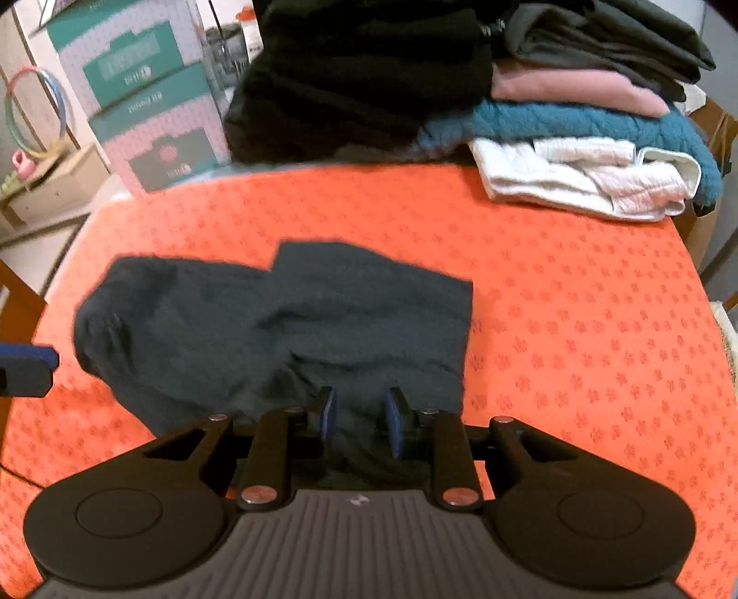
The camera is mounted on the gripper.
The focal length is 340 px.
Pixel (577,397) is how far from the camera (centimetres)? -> 21.0 centimetres
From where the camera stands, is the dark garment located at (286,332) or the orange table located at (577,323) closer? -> the dark garment
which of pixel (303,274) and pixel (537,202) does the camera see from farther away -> pixel (537,202)
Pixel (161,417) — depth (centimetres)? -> 18.9 centimetres
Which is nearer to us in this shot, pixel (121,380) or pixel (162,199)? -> pixel (121,380)
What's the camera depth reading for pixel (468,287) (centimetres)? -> 20.5 centimetres
